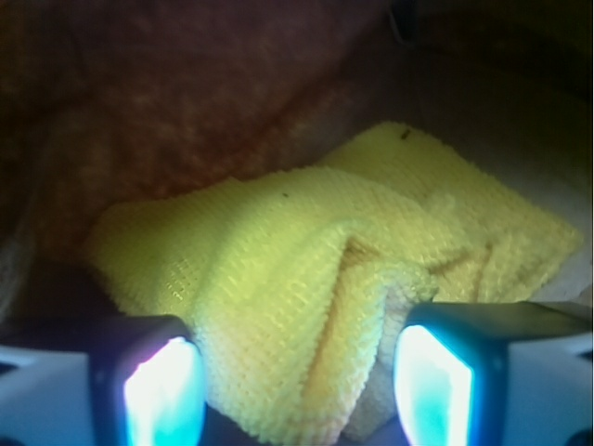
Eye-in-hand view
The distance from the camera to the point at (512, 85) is 8.8 cm.
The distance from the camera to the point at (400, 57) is 10.3 cm.
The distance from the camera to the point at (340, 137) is 10.4 cm.
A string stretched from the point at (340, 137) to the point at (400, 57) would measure 3.5 cm.
